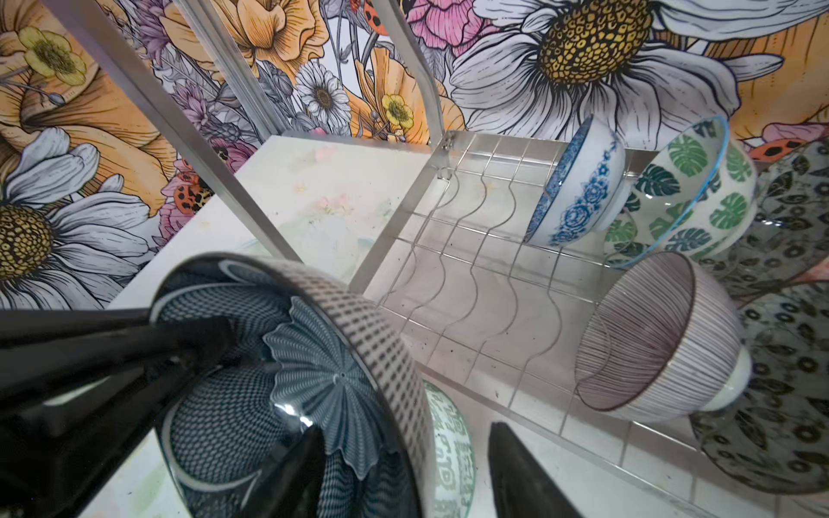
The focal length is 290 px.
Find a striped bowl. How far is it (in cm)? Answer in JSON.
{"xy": [640, 344], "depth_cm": 22.9}
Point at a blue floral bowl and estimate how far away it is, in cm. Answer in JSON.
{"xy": [585, 193], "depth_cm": 23.1}
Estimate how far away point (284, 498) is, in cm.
6.2
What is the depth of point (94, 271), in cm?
50.4
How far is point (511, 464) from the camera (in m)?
0.071
